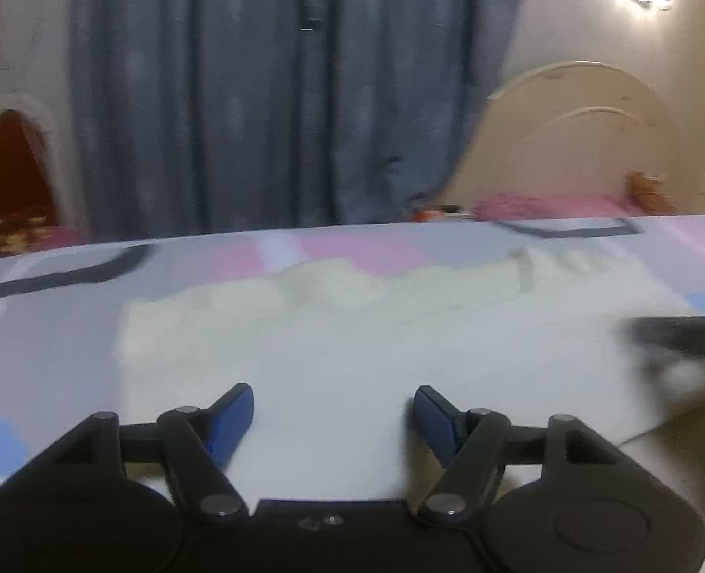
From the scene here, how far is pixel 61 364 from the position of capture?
15.2cm

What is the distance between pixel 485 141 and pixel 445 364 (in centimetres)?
121.7

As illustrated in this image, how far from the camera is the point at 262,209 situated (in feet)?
3.696

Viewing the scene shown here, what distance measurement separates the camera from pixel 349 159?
42.00 inches

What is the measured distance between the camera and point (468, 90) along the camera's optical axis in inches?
40.41

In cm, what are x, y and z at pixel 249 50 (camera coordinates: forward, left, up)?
(87.1, 26.7, 64.3)

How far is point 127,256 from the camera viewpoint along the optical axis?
247 millimetres

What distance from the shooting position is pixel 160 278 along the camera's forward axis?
0.224 m

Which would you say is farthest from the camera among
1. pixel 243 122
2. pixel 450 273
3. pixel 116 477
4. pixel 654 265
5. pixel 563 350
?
pixel 243 122

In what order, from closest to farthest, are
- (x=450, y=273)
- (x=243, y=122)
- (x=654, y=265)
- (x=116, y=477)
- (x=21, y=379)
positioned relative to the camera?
(x=116, y=477)
(x=21, y=379)
(x=450, y=273)
(x=654, y=265)
(x=243, y=122)

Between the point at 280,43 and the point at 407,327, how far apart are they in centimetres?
101.0

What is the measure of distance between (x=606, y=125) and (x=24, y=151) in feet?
6.965

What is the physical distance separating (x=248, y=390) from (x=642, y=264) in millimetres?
374

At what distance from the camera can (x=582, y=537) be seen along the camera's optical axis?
45mm

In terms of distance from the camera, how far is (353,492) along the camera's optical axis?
12.2cm

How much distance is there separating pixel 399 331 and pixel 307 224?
3.318ft

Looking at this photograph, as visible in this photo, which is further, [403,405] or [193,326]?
[193,326]

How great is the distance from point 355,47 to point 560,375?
1.031m

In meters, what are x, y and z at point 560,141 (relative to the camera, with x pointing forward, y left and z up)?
(1.264, -0.812, 0.573)

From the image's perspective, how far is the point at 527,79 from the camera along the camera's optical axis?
1.129 metres

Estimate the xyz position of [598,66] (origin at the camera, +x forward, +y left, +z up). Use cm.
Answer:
(114.4, -101.7, 91.4)

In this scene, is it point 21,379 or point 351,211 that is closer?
point 21,379

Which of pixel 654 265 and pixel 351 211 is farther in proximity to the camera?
pixel 351 211
